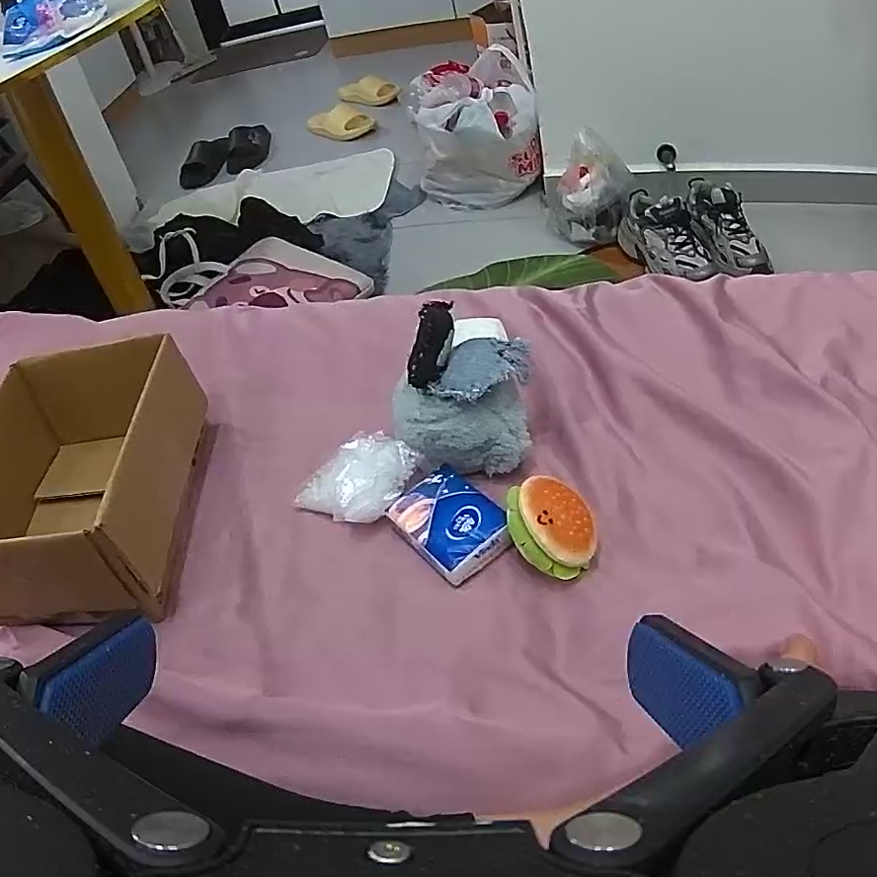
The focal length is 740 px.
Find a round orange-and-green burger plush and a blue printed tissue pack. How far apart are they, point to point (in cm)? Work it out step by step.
Round orange-and-green burger plush: at (551, 522), depth: about 39.8 cm
Blue printed tissue pack: at (446, 518), depth: about 43.6 cm
Gap across the image: about 5.5 cm
Depth gap = 43.6 - 39.8 = 3.8 cm
Total distance = sqrt(gap across the image^2 + depth gap^2) = sqrt(5.5^2 + 3.8^2) = 6.7 cm
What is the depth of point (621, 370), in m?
0.496
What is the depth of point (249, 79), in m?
2.557
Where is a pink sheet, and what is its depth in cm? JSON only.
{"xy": [825, 455], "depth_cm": 39.9}
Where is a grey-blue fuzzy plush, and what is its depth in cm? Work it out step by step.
Pixel: (463, 420)
Opposite edges: (392, 408), (522, 405)
Size in the image = sqrt((522 - 392)^2 + (408 - 405)^2) = 130 px
True size: about 8.3 cm
Distance from the camera = focal length * true size / size in the image = 740 * 8.3 / 130 = 47.2 cm
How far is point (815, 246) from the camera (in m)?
1.239
